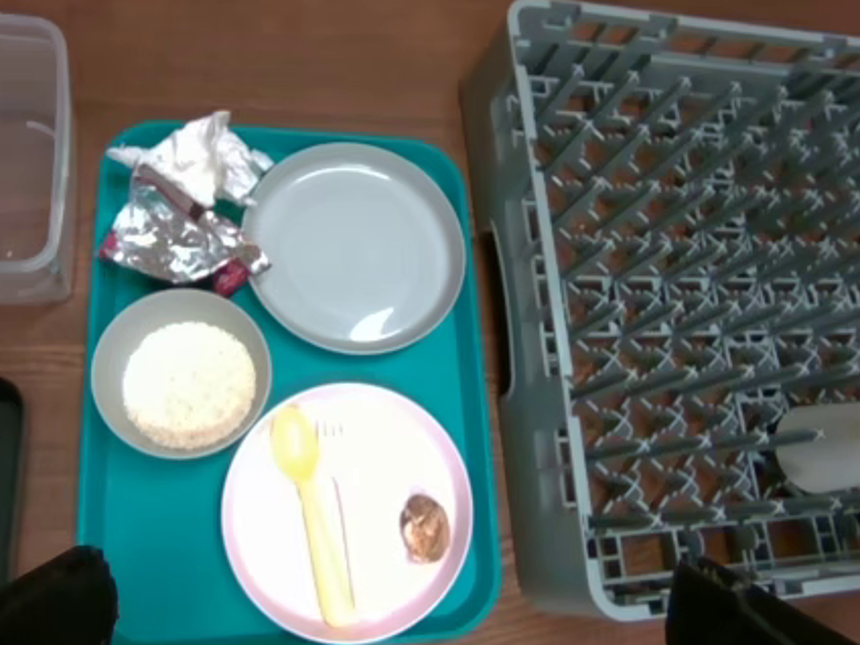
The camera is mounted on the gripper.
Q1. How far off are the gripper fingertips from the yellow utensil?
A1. Close to 40.7 centimeters.

